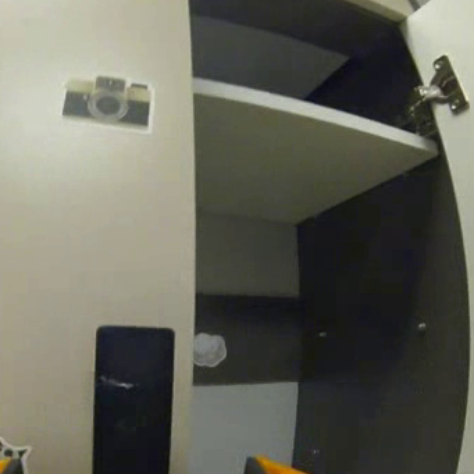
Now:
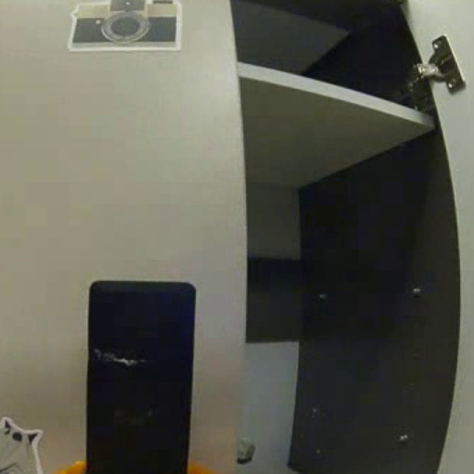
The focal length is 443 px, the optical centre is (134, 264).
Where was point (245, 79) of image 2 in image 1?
[247, 110]
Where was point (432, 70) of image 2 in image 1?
[434, 91]
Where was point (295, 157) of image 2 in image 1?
[295, 190]
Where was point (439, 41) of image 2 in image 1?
[441, 60]
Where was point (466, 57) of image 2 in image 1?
[468, 76]
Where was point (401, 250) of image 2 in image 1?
[405, 283]
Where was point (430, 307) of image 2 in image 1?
[437, 341]
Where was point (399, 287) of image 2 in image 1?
[404, 321]
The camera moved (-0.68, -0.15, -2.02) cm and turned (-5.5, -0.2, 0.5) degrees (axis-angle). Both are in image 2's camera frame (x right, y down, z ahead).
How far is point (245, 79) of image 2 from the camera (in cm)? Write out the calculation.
Same point in image 1: (247, 110)
Lens distortion: too large to triangulate
Estimated depth ≈ 29.9 cm
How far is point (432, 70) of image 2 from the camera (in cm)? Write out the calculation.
Same point in image 1: (434, 91)
Lens distortion: too large to triangulate
Estimated depth ≈ 29.3 cm
